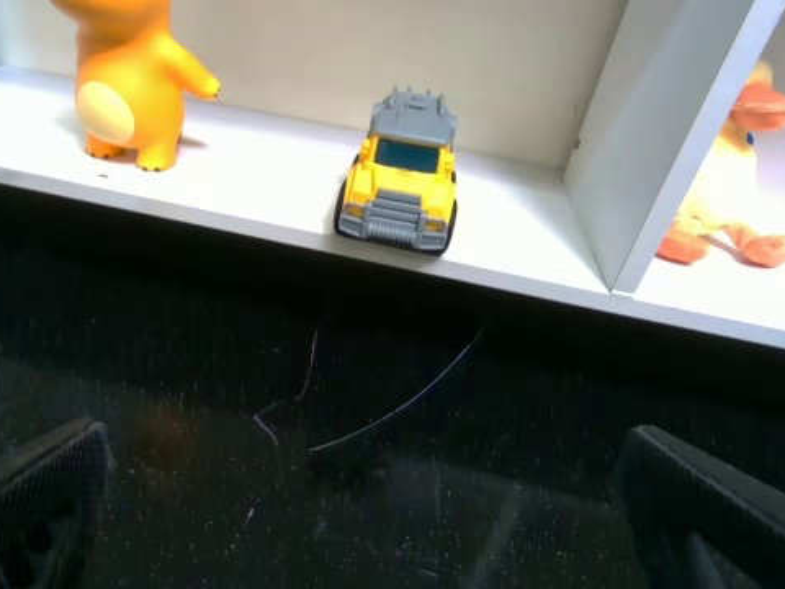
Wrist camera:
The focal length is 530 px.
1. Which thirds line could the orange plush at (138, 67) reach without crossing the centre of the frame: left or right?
left
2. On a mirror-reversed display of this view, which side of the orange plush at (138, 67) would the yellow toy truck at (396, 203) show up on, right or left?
left
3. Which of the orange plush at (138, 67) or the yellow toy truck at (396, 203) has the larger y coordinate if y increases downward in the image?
the yellow toy truck
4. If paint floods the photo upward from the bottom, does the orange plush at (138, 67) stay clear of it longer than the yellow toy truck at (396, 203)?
yes
